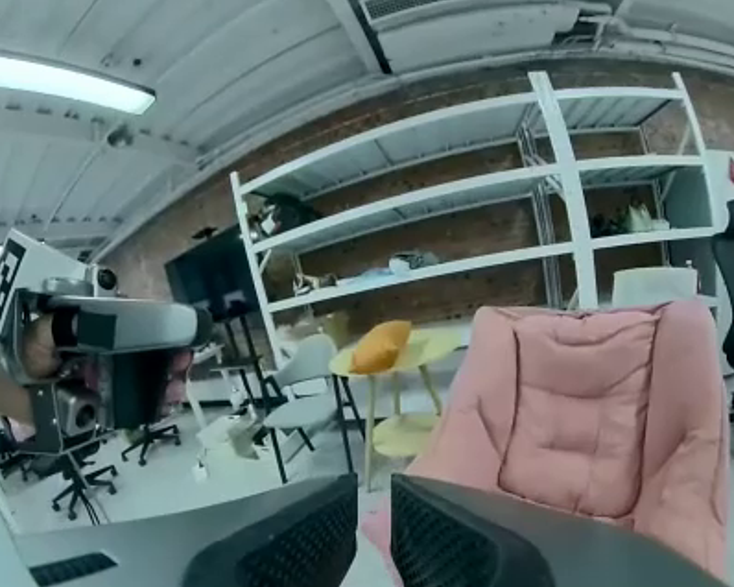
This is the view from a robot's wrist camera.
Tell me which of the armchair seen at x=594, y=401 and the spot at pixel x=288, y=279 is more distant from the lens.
spot at pixel x=288, y=279
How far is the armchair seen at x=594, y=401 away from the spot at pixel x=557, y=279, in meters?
1.578
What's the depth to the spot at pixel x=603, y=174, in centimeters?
152.3
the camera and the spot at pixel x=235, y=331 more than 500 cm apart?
nope
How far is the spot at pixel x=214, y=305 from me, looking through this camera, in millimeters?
2365
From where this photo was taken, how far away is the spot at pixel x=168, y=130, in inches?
89.3
